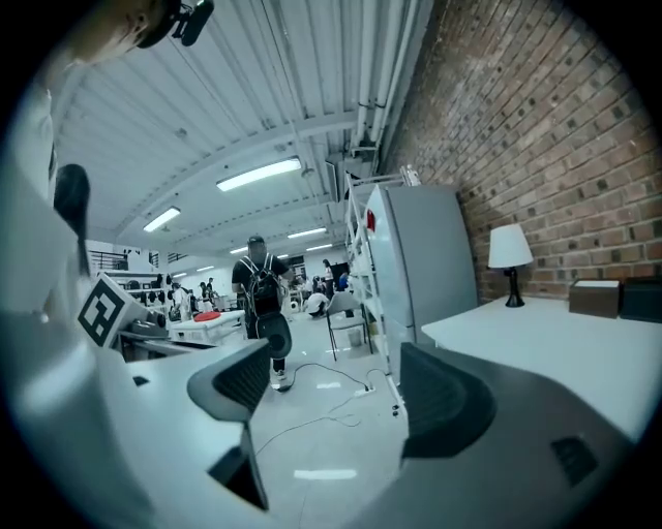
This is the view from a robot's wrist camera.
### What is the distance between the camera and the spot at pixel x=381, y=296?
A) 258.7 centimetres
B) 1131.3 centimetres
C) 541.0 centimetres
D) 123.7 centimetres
D

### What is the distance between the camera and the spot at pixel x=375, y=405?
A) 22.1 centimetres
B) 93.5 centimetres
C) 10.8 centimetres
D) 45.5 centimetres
B

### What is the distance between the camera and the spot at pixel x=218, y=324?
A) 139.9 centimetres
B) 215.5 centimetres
A

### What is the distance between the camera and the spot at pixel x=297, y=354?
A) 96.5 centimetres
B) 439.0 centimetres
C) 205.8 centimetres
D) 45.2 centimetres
C

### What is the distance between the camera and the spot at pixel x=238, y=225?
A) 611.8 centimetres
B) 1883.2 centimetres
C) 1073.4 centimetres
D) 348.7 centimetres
D

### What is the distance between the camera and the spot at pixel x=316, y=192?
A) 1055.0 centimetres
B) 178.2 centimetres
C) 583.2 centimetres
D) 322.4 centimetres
D

